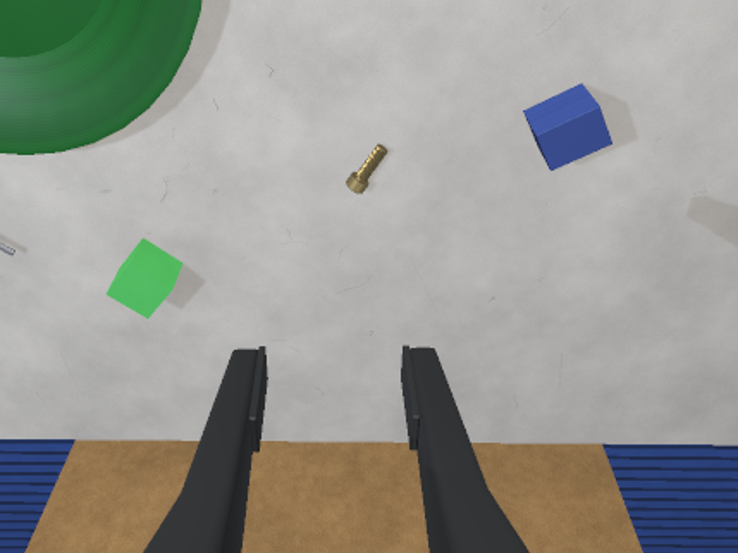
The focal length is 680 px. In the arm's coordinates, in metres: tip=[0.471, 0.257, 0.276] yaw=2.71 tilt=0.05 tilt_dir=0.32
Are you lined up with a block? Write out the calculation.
Block: pixel (568, 126)
Spot straight below the gripper: (350, 23)
Error right in the picture: about 0.115 m
Error up in the picture: about -0.043 m
Picture right, in the arm's axes = (cos(yaw), sin(yaw)) = (cos(2.71), sin(2.71)) = (-0.908, 0.418)
Picture up, in the arm's axes = (-sin(yaw), cos(yaw)) = (-0.418, -0.908)
Move = error right * picture right + error up * picture up = 0.115 * (-0.908, 0.418) + (-0.043) * (-0.418, -0.908) = (-0.086, 0.087) m
Target = tip + move = (0.471, 0.257) + (-0.086, 0.087) = (0.385, 0.344) m
Length of the move = sqrt((-0.086)^2 + 0.087^2) = 0.122 m
Lined up (within 0.02 m)? 0.122 >= 0.02, so no
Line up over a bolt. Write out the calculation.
Bolt: pixel (367, 171)
Spot straight below the gripper: (350, 23)
Error right in the picture: about 0.010 m
Error up in the picture: about -0.082 m
Picture right, in the arm's axes = (cos(yaw), sin(yaw)) = (cos(2.71), sin(2.71)) = (-0.908, 0.418)
Picture up, in the arm's axes = (-sin(yaw), cos(yaw)) = (-0.418, -0.908)
Move = error right * picture right + error up * picture up = 0.010 * (-0.908, 0.418) + (-0.082) * (-0.418, -0.908) = (0.025, 0.079) m
Target = tip + move = (0.471, 0.257) + (0.025, 0.079) = (0.496, 0.336) m
Length of the move = sqrt(0.025^2 + 0.079^2) = 0.083 m
Lined up before the move (within 0.02 m)? 0.083 >= 0.02, so no
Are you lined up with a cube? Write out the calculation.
Cube: pixel (145, 278)
Spot straight below the gripper: (350, 23)
Error right in the picture: about -0.125 m
Error up in the picture: about -0.146 m
Picture right, in the arm's axes = (cos(yaw), sin(yaw)) = (cos(2.71), sin(2.71)) = (-0.908, 0.418)
Picture up, in the arm's axes = (-sin(yaw), cos(yaw)) = (-0.418, -0.908)
Move = error right * picture right + error up * picture up = -0.125 * (-0.908, 0.418) + (-0.146) * (-0.418, -0.908) = (0.175, 0.080) m
Target = tip + move = (0.471, 0.257) + (0.175, 0.080) = (0.646, 0.337) m
Length of the move = sqrt(0.175^2 + 0.080^2) = 0.192 m
Lined up (within 0.02 m)? 0.192 >= 0.02, so no
